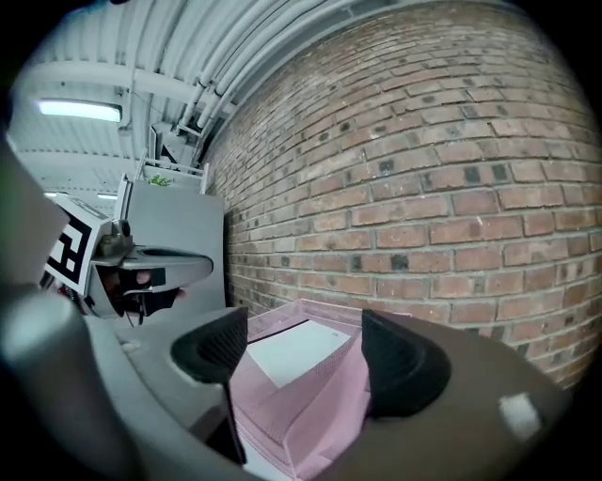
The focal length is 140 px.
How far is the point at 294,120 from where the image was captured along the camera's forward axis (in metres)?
0.515

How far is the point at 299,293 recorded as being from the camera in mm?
471

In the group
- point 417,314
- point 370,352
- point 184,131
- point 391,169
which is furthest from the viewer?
point 184,131

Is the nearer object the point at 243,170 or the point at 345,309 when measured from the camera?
the point at 345,309

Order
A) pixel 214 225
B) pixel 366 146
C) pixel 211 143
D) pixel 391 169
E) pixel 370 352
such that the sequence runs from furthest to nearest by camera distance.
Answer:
pixel 211 143, pixel 214 225, pixel 366 146, pixel 391 169, pixel 370 352

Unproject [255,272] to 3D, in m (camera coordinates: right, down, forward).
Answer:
(-0.211, 0.155, 0.645)

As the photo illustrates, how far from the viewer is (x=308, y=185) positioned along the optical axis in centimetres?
46.2

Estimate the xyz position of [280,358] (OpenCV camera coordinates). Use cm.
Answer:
(-3.7, 22.4, 22.2)

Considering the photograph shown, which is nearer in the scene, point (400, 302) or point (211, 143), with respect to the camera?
point (400, 302)

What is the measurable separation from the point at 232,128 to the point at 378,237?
1476mm

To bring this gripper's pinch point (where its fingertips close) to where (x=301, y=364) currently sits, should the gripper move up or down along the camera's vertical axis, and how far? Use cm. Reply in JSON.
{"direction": "down", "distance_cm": 16.9}

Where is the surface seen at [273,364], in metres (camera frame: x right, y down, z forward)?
(-0.048, 0.224, 0.206)

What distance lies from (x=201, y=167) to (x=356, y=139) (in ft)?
7.373

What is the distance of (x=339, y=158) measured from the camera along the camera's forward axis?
388mm

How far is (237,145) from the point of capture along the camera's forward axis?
89.1 cm

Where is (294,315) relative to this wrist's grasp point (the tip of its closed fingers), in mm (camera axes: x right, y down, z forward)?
(-10, 191, 323)

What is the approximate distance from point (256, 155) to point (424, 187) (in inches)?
30.25

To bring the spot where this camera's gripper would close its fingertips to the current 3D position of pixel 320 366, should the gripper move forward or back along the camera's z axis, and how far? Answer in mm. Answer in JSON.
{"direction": "forward", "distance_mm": 102}

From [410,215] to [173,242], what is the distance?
888 mm

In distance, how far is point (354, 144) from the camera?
0.355 metres

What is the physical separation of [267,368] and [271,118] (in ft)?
3.268

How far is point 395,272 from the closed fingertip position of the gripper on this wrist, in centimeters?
29.4

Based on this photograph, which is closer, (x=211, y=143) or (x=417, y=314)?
(x=417, y=314)

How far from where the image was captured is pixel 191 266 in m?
0.135

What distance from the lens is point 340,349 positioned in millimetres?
251

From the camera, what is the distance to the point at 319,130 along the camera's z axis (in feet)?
1.420

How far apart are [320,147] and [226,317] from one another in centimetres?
52.2
